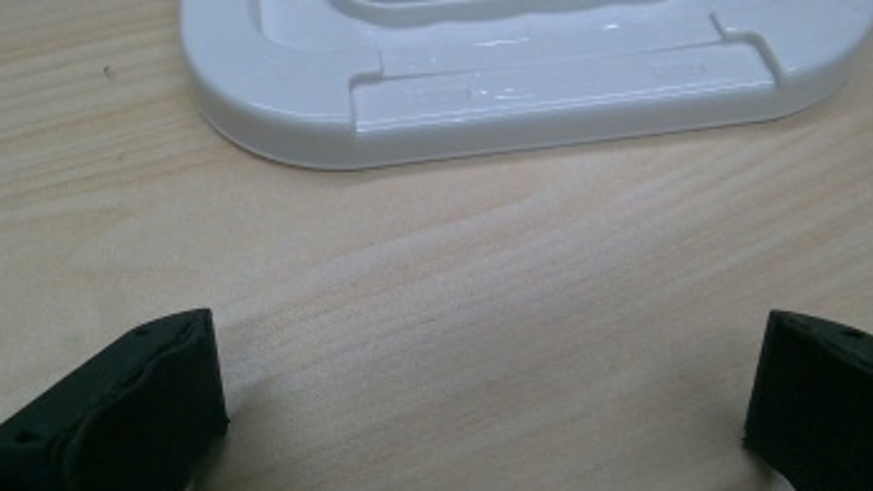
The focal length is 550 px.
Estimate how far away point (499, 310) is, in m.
0.11
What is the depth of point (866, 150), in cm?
12.5
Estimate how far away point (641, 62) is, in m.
0.12
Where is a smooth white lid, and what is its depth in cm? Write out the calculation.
Position in the image: (507, 77)
Edge pixels: (193, 84), (841, 84)
Apparent span = 841 - 193 = 648 px
True span: about 14.7 cm
Distance from the camera = focal length * true span / apparent span = 550 * 14.7 / 648 = 12.5 cm
